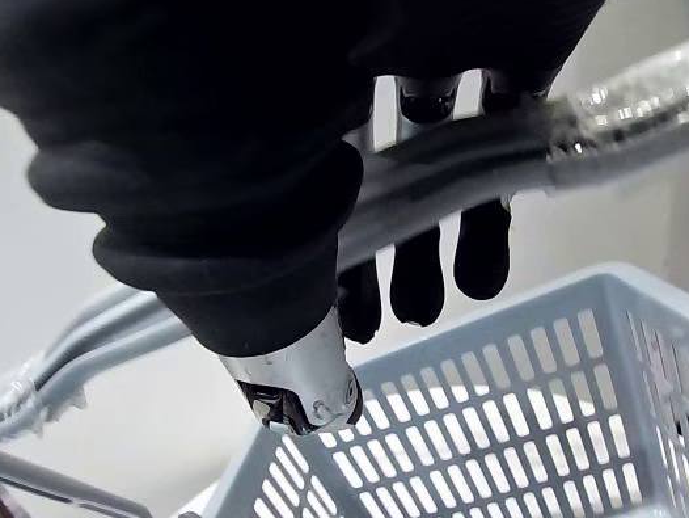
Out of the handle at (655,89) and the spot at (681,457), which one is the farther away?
The spot at (681,457), it's more distant.

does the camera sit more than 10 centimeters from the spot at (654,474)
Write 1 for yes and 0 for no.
1

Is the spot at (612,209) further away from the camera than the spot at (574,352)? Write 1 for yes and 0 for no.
1

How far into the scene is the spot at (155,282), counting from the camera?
6.7 centimeters.

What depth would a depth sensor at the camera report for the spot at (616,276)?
That's 23.4 centimeters.

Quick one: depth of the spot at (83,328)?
I'd say 11.8 centimeters.

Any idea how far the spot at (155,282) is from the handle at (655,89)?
Just about 11.1 centimeters.

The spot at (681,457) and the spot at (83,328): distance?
Somewhere around 29.8 centimeters.

